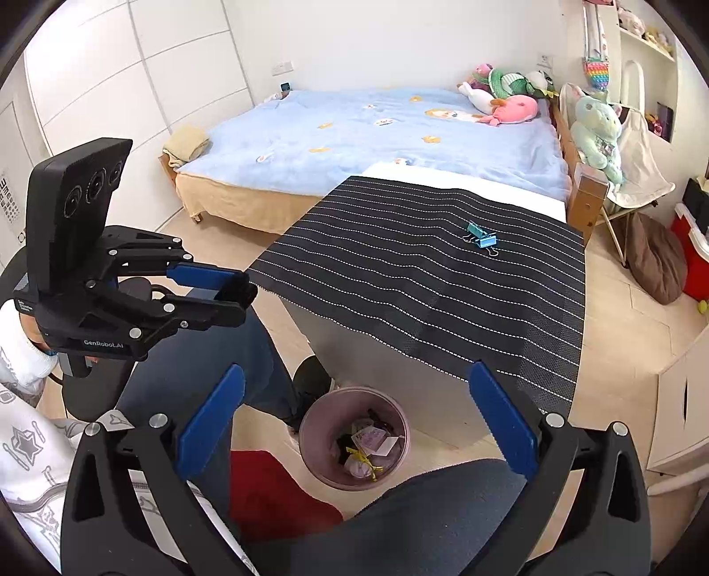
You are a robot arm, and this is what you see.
Prompt: How far from the camera would you say the spot at pixel (518, 205) is? (in cm)
Response: about 36.5 cm

Prompt: How far from the camera would you say the spot at pixel (521, 341) is? (in cm)
Response: about 22.7 cm

Prompt: How far from the camera would you say the spot at pixel (475, 86) is? (in cm)
Response: about 101.7 cm

Prompt: How far from the camera would you say the spot at pixel (457, 289) is? (in cm)
Response: about 28.6 cm

Prompt: How far from the camera would you say the spot at pixel (445, 122) is? (in cm)
Response: about 91.6 cm

